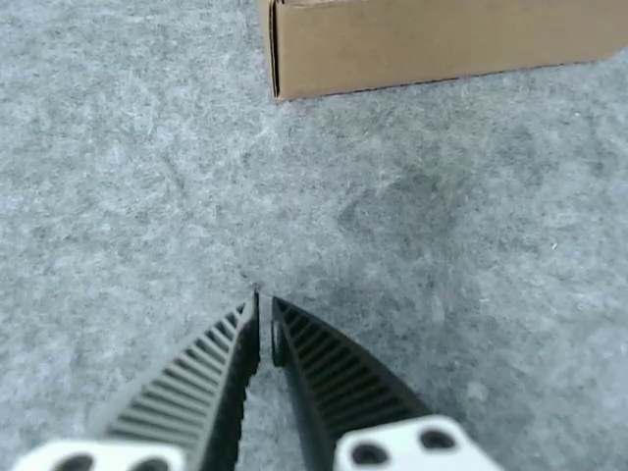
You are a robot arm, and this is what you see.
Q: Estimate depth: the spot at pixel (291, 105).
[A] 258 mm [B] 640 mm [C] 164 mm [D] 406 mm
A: C
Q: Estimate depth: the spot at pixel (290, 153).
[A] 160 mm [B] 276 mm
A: A
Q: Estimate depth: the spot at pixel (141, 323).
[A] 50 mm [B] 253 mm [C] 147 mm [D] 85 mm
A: C
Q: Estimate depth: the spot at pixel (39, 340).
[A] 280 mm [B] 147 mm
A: B
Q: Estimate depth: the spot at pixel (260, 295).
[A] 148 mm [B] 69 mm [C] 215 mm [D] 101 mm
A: A
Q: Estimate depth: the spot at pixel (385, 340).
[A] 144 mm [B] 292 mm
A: A
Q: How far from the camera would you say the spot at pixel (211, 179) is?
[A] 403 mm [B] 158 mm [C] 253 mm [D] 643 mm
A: B
